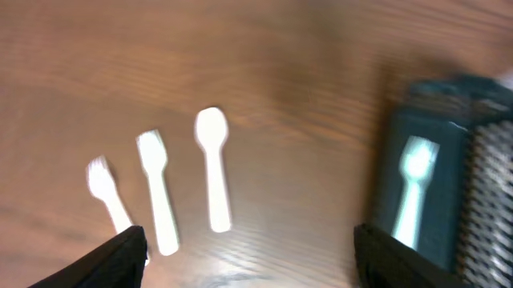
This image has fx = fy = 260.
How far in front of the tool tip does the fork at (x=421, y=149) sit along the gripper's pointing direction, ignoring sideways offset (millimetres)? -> 221 mm ahead.
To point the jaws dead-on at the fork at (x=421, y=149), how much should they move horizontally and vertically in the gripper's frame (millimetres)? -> The gripper should go 205 mm right and 77 mm down.
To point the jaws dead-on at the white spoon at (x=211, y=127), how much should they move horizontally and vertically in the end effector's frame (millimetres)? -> You'd move 64 mm left and 61 mm down.
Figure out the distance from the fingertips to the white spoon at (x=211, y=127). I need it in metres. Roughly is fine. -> About 0.27 m.
